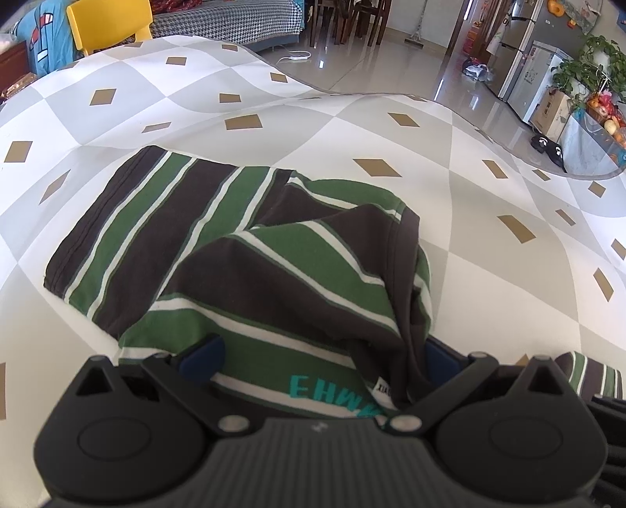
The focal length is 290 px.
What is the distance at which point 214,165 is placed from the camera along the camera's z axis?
240 mm

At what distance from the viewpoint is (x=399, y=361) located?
0.137 m

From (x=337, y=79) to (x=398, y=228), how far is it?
1452mm

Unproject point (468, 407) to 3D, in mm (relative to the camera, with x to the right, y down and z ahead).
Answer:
(39, 36, 62)

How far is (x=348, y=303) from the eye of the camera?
149mm

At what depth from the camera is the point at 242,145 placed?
0.277 m

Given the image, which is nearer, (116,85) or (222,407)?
(222,407)

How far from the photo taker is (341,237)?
17.0 centimetres

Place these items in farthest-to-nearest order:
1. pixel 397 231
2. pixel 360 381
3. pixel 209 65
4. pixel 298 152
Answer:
pixel 209 65 > pixel 298 152 > pixel 397 231 > pixel 360 381

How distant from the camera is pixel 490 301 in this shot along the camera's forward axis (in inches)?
7.97

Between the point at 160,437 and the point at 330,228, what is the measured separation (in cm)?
14.3

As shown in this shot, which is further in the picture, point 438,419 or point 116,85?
point 116,85

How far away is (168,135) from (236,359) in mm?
299

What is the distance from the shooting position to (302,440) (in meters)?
0.055

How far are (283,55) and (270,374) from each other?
183.3cm

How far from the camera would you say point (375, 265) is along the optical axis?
0.547 ft

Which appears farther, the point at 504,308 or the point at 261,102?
the point at 261,102

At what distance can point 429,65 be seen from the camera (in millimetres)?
2201

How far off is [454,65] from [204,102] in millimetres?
3624

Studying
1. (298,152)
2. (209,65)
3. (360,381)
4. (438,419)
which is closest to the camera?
(438,419)

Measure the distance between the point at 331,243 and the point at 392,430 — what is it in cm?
12.0

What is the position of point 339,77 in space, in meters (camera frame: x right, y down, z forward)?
(0.109, -1.026, 1.307)

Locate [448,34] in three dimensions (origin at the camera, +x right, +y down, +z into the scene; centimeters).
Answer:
(194.4, -355.6, 298.5)
